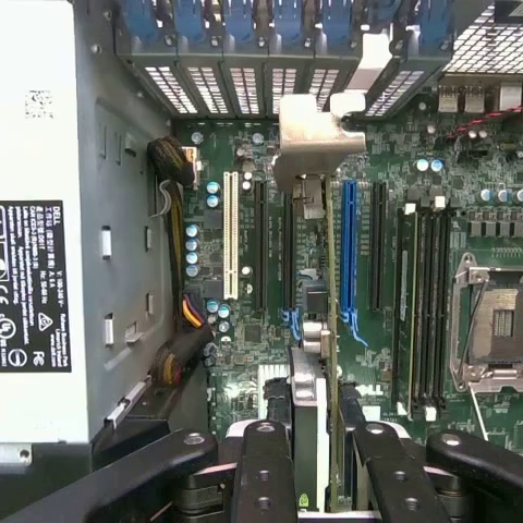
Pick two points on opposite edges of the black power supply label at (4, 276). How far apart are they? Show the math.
Physical span ≈ 6.4 cm
Opposite edges: (4, 202), (4, 372)
Span in the image = 372 − 202 = 170 px
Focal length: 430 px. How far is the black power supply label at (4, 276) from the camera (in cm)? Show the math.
Distance = focal length × physical span ÷ span in the image = 430 × 6.4 ÷ 170 = 16.2 cm
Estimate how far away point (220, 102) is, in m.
0.259
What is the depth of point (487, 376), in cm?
30.8
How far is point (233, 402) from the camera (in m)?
0.310
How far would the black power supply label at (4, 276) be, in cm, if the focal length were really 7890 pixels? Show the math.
Distance = focal length × physical span ÷ span in the image = 7890 × 6.4 ÷ 170 = 297.0 cm
